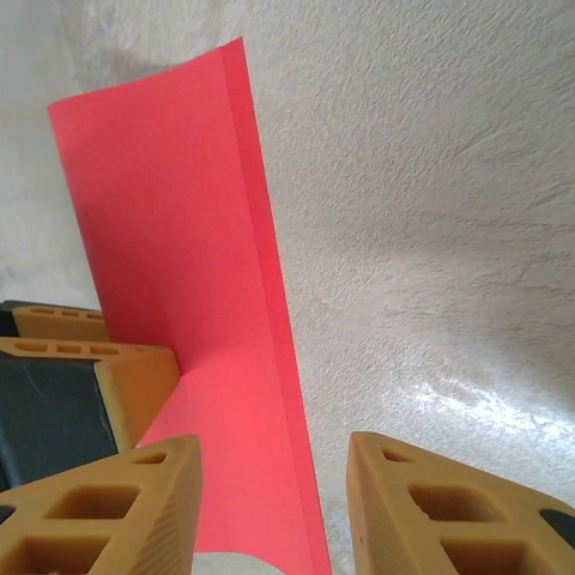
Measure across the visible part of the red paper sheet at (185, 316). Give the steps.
True size ≈ 19.5 cm
Opposite edges: (146, 79), (225, 551)
Apparent size = √((225 − 146)² + (551 − 79)²) = 479 px
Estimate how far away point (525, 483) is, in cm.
10.5
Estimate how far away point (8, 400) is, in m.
0.14
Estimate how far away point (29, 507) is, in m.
0.06
